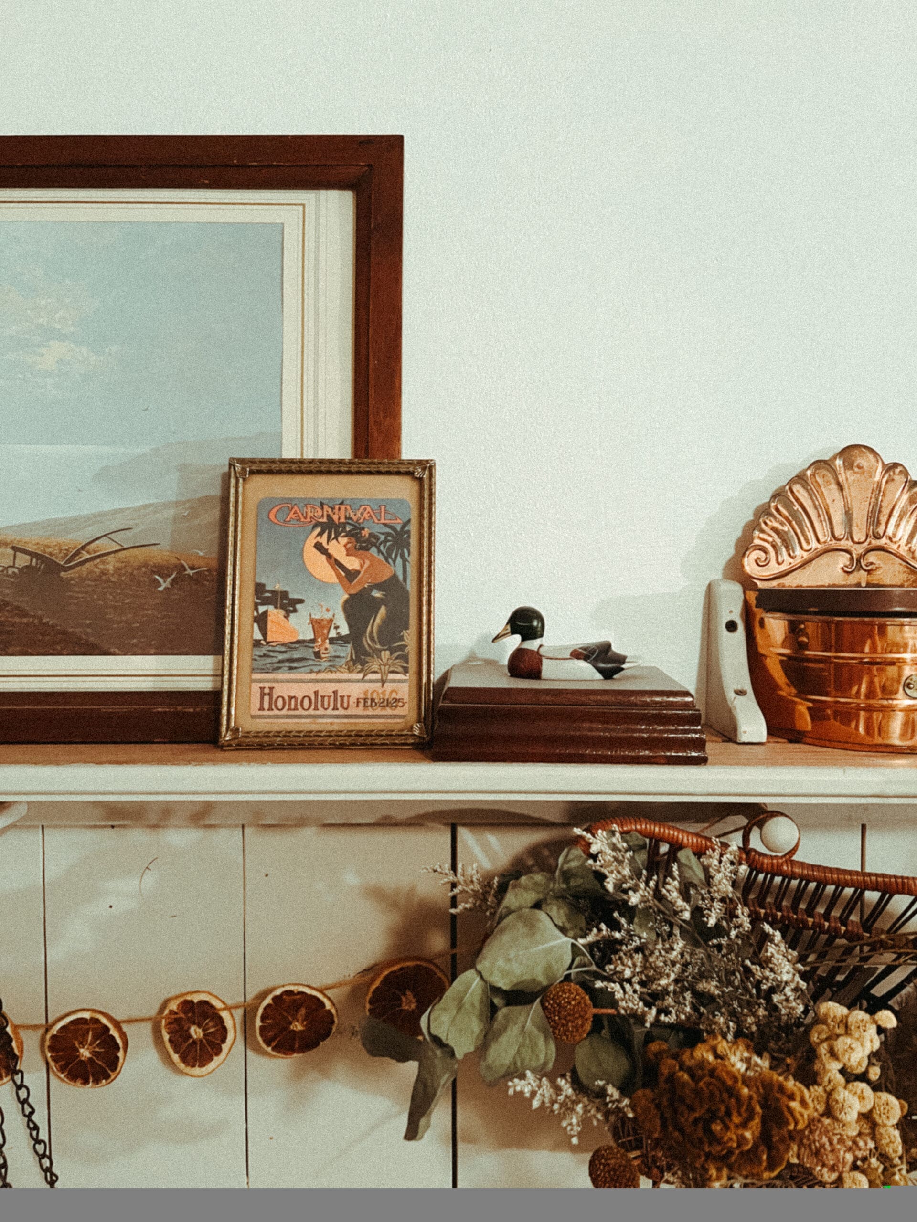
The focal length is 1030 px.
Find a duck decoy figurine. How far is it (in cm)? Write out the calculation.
Location: (555, 655)
Edge pixels: (495, 636), (620, 671)
Size in pixels = sqrt((620 - 495)^2 + (671 - 636)^2) = 130 px
Physical size ≈ 9.4 cm
Distance from the camera = focal length * physical size / size in pixels = 1030 * 9.4 / 130 = 74.5 cm
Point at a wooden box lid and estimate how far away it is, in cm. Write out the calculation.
Location: (564, 693)
Edge pixels: (446, 683), (693, 698)
Size in pixels = sqrt((693 - 446)^2 + (698 - 683)^2) = 247 px
Physical size ≈ 17.0 cm
Distance from the camera = focal length * physical size / size in pixels = 1030 * 17.0 / 247 = 70.9 cm
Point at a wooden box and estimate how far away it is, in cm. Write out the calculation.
Location: (565, 720)
Edge pixels: (435, 715), (699, 722)
Size in pixels = sqrt((699 - 435)^2 + (722 - 715)^2) = 264 px
Physical size ≈ 18.0 cm
Distance from the camera = focal length * physical size / size in pixels = 1030 * 18.0 / 264 = 70.2 cm
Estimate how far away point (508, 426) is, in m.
0.84
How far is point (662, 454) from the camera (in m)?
0.84
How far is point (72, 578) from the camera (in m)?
0.80
